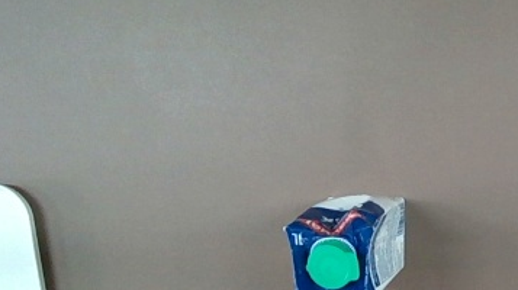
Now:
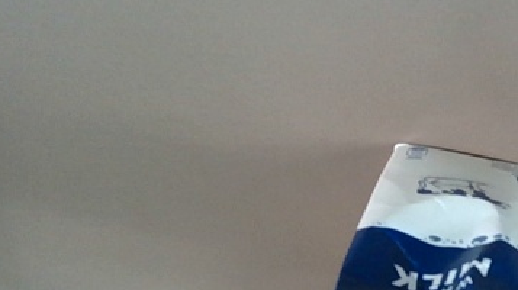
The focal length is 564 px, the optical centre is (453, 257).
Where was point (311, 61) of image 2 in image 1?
[279, 161]
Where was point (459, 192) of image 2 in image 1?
[353, 195]
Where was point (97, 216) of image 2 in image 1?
[161, 275]
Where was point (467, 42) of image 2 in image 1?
[357, 138]
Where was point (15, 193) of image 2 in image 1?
[111, 270]
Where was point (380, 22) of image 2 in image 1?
[313, 136]
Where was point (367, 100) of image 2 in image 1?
[311, 176]
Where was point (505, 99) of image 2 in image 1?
[382, 162]
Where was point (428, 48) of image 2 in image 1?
[338, 144]
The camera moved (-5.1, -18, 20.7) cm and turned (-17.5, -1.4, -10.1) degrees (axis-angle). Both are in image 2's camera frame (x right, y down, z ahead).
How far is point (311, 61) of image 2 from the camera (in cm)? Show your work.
Same point in image 1: (279, 161)
Lens distortion: small
With the camera's turn undone = (279, 161) rotated by (17.5, 1.4, 10.1) degrees = (313, -63)
Parallax in y = -63 - 61 = -124 px
Pixels from centre = -63 - 257 = -320 px
Depth = (focal length × move down - pixels from centre × move ahead) / parallax = (564 × (-18) - (-320) × 20.7) / (-124) = (-10152 - (-6624)) / (-124) = -3528 / (-124) = 28.5 cm
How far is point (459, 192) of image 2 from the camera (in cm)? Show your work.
Same point in image 1: (353, 195)
Lens distortion: small
With the camera's turn undone = (353, 195) rotated by (17.5, 1.4, 10.1) degrees = (388, -7)
Parallax in y = -7 - 192 = -199 px
Pixels from centre = -7 - 257 = -264 px
Depth = (focal length × move down - pixels from centre × move ahead) / parallax = (564 × (-18) - (-264) × 20.7) / (-199) = (-10152 - (-5464.8)) / (-199) = -4687.2 / (-199) = 23.6 cm
